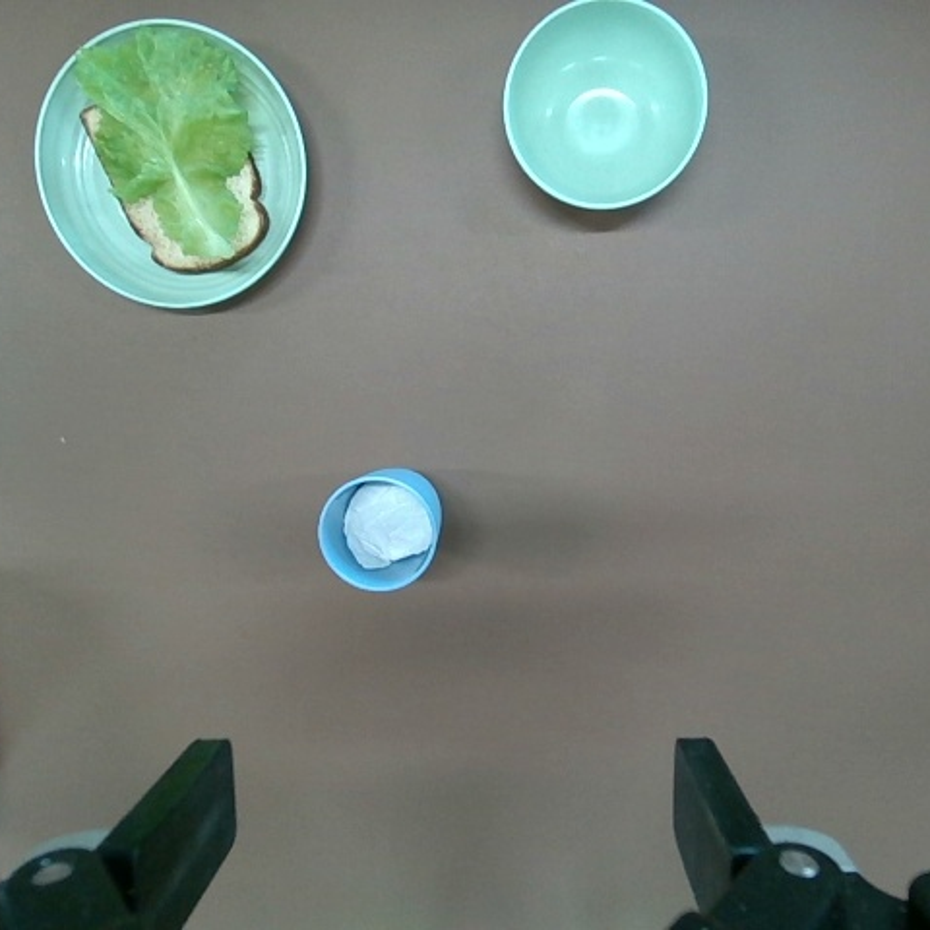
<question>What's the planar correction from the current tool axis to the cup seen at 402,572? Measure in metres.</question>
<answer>left 0.063 meters, then down 0.041 meters</answer>
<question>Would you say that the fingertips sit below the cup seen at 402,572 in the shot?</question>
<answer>yes</answer>
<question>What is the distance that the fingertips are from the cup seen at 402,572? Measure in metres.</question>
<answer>0.376 meters</answer>
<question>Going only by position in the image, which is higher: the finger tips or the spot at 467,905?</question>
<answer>the finger tips</answer>
